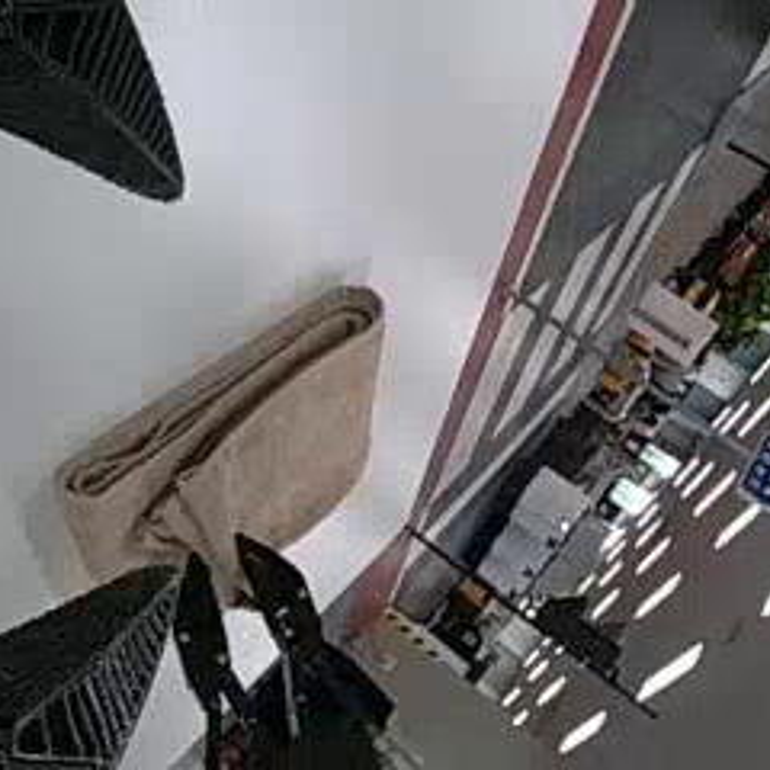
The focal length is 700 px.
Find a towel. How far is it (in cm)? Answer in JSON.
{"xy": [239, 457], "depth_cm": 39.2}
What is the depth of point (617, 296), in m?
6.914
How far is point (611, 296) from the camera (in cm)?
658.7
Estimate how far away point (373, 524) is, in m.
0.903
